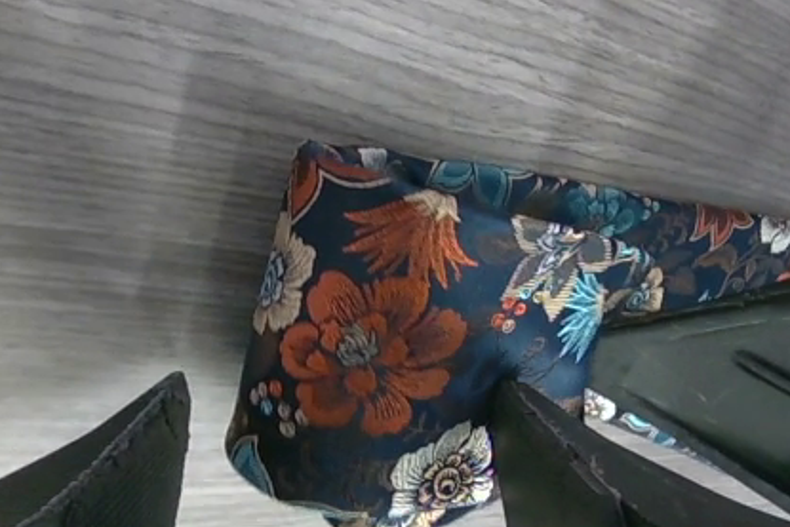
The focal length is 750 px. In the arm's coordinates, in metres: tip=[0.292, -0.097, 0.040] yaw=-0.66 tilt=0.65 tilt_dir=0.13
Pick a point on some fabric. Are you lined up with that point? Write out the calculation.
Fabric: at (425, 282)
Going straight down, the gripper lands at: (348, 392)
Offset right in the image ~ 0.010 m
Offset up in the image ~ 0.027 m
Image right, in the arm's axes = (cos(yaw), sin(yaw)) = (cos(-0.66), sin(-0.66)) = (0.790, -0.613)
Image up, in the arm's axes = (-sin(yaw), cos(yaw)) = (0.613, 0.790)
Move = offset right * image right + offset up * image up = 0.010 * (0.790, -0.613) + 0.027 * (0.613, 0.790) = (0.024, 0.015) m
Target = tip + move = (0.292, -0.097) + (0.024, 0.015) = (0.316, -0.082) m
Distance to move = sqrt(0.024**2 + 0.015**2) = 0.028 m
Lined up (within 0.02 m)? 0.028 >= 0.02, so no
